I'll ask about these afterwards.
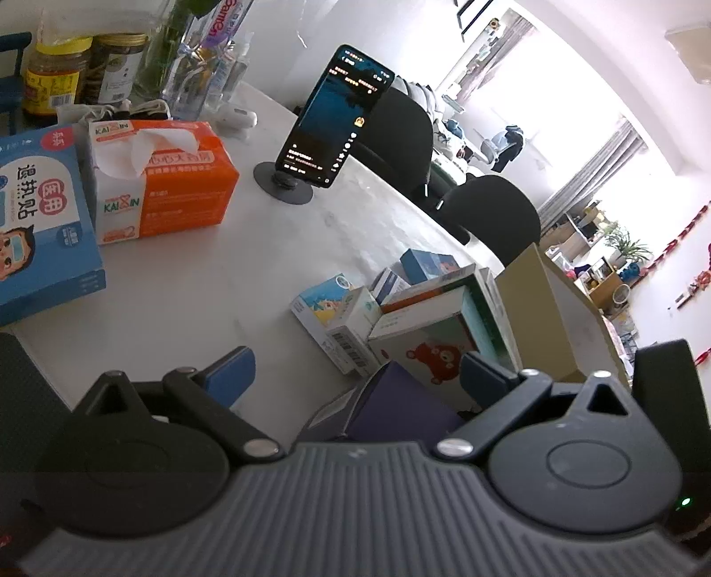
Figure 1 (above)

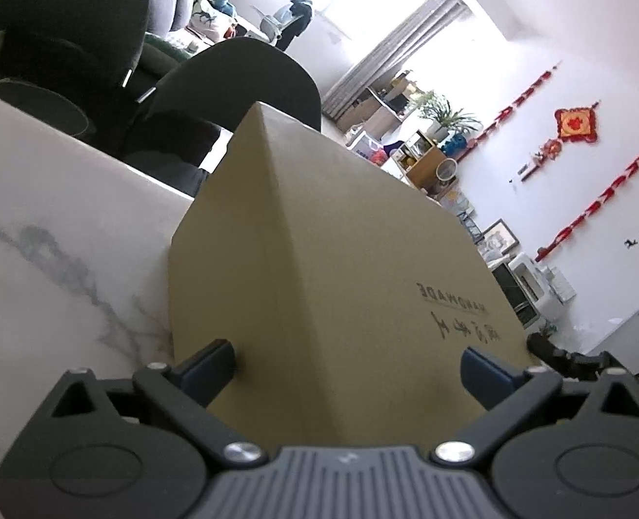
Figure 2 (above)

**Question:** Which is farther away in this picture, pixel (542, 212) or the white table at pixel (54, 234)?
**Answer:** pixel (542, 212)

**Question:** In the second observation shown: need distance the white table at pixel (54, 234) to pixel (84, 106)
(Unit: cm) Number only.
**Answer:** 84.1

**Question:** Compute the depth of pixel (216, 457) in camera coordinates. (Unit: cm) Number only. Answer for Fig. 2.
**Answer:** 6.6

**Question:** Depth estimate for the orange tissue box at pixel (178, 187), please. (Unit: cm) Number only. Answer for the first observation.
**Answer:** 22.5

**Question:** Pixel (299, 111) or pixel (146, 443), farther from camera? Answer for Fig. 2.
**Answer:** pixel (299, 111)

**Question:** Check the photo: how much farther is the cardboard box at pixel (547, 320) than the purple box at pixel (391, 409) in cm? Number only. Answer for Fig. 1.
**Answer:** 20.9

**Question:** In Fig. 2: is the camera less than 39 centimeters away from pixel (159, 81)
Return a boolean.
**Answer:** false

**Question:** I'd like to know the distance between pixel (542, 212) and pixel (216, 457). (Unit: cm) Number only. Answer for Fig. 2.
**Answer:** 266.1

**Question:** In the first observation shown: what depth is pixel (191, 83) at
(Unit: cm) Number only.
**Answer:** 32.0

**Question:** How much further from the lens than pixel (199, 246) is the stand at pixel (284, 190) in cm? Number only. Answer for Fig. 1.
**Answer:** 13.0

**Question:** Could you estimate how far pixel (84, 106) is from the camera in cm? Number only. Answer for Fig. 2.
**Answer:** 78.0

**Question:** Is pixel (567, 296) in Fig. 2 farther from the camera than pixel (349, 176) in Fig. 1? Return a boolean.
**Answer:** true

